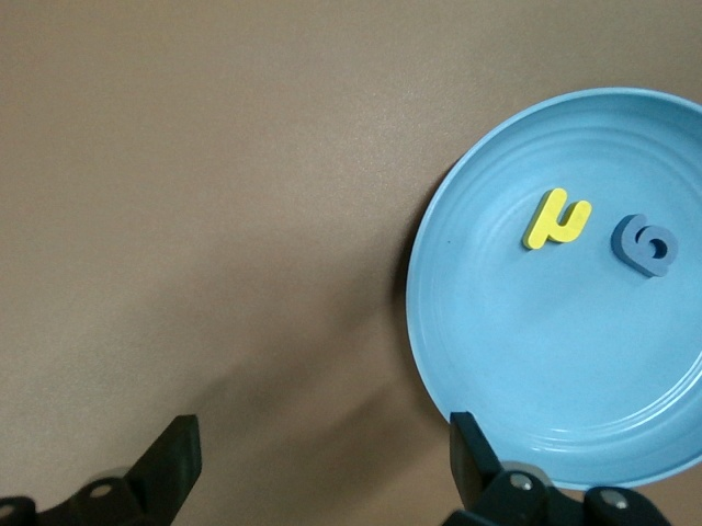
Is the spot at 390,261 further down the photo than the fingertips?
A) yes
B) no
B)
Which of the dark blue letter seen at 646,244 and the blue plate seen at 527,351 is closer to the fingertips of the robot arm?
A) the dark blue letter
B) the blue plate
B)
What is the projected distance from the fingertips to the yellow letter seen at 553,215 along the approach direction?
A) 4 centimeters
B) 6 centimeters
B)
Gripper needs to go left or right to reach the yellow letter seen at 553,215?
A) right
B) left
A)
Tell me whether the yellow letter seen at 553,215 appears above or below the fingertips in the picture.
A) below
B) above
B)
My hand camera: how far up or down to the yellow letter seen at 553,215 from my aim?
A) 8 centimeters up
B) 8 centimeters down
A)
